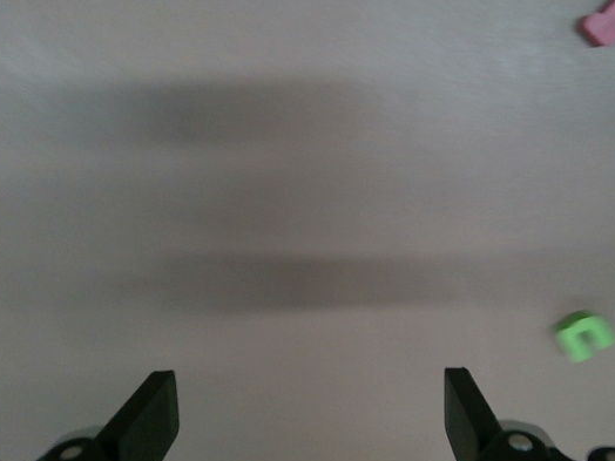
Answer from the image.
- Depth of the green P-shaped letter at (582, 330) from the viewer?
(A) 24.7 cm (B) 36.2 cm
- (A) 24.7 cm
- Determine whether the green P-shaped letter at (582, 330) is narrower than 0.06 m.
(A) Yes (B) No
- (A) Yes
